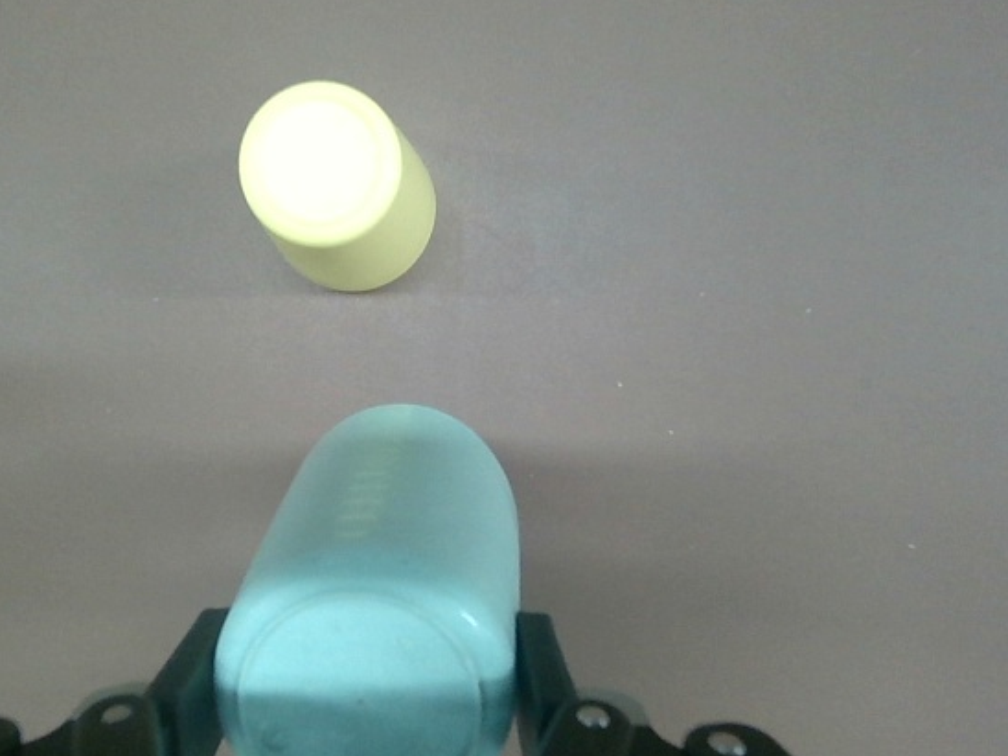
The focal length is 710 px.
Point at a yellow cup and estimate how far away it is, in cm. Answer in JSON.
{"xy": [339, 192], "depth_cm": 24.1}
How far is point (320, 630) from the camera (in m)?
0.126
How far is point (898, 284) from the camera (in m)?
0.316
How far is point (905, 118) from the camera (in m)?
0.312
